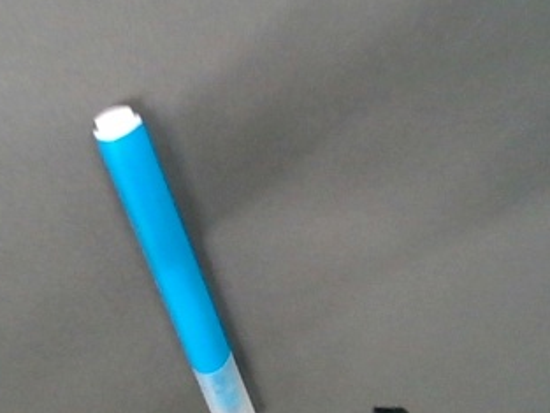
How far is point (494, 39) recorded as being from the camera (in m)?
0.222

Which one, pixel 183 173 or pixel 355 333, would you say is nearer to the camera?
pixel 183 173

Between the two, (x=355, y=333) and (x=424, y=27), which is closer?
(x=424, y=27)

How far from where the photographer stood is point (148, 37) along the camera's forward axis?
0.206m

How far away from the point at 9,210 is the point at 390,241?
5.20 inches

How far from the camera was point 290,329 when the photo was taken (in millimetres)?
254

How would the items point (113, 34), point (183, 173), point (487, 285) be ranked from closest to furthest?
1. point (113, 34)
2. point (183, 173)
3. point (487, 285)

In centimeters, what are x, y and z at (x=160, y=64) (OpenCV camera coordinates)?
(-3.6, -4.5, 20.9)

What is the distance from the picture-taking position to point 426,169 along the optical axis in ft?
0.776

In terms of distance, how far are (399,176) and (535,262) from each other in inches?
2.51

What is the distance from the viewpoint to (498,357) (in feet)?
0.892

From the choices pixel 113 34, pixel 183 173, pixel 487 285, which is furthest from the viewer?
pixel 487 285

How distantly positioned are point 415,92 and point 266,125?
0.162ft

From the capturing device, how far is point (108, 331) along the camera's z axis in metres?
0.243

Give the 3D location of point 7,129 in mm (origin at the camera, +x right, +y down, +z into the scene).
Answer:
(-85, -25, 209)

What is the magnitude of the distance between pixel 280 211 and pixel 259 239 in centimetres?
1.3

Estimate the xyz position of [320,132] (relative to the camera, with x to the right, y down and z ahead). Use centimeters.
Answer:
(1.4, -2.4, 22.6)

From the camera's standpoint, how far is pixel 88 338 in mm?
243

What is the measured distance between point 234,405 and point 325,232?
0.076 m

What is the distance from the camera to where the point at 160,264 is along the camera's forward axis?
0.225m

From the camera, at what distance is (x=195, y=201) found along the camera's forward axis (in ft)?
0.751

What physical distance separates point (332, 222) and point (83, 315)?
0.310 feet

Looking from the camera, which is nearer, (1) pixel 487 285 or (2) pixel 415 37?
(2) pixel 415 37
